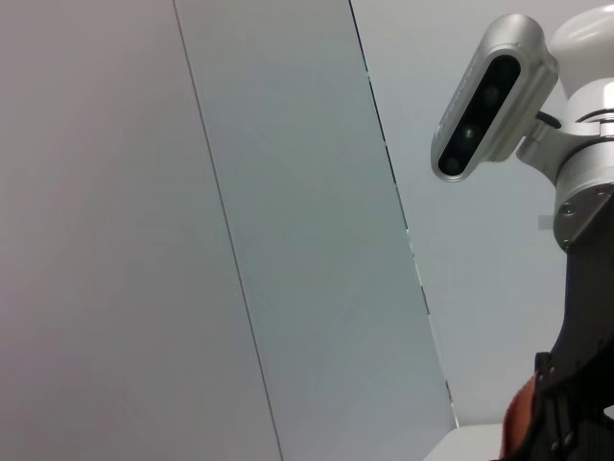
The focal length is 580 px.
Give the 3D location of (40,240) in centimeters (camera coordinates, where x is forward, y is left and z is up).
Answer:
(40.8, 18.0, -0.5)

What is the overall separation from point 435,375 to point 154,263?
1.789ft

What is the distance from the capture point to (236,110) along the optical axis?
62.7cm

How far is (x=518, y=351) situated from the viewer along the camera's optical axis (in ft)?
2.76

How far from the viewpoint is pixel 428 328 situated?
35.46 inches

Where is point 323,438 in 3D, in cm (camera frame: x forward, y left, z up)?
(62.9, -2.5, -22.0)

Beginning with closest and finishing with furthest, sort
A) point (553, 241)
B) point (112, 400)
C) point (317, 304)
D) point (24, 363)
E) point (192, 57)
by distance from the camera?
point (24, 363), point (112, 400), point (192, 57), point (317, 304), point (553, 241)

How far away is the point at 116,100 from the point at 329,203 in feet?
1.05

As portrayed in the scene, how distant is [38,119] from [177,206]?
0.14 m

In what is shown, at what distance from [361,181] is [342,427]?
1.090 ft

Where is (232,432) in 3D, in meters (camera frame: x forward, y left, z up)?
(0.519, 0.060, -0.176)

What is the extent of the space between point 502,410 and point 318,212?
423 millimetres

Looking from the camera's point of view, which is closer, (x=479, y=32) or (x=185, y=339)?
(x=185, y=339)

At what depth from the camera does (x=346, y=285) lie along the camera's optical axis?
73.2cm

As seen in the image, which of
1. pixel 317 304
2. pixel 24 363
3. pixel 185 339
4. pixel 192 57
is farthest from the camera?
pixel 317 304

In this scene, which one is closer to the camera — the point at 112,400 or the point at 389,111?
the point at 112,400

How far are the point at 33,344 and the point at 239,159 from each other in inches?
11.45

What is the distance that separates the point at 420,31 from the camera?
843 mm

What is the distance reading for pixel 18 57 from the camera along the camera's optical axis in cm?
42.6

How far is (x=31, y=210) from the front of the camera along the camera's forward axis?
16.03 inches

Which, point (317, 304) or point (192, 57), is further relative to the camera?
point (317, 304)

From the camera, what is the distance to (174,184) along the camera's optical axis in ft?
1.72

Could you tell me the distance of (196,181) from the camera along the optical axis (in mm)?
549
